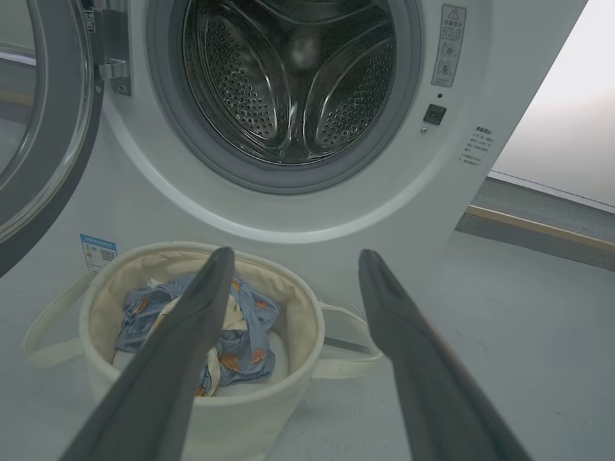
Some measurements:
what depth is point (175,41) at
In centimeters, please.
About 38.2 centimeters from the camera.
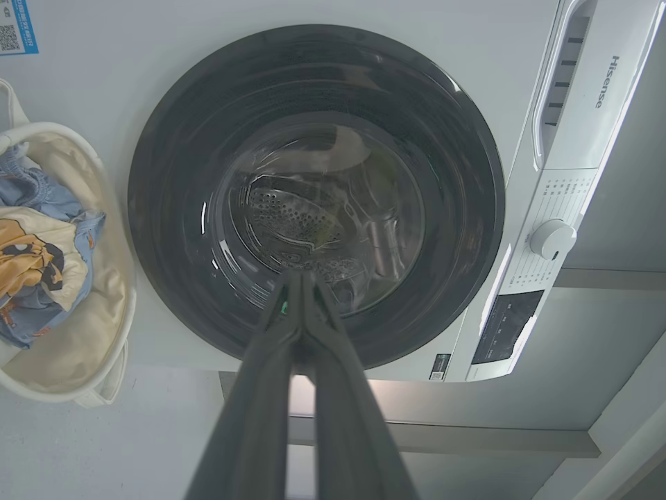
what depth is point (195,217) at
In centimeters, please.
About 45.8 centimeters from the camera.
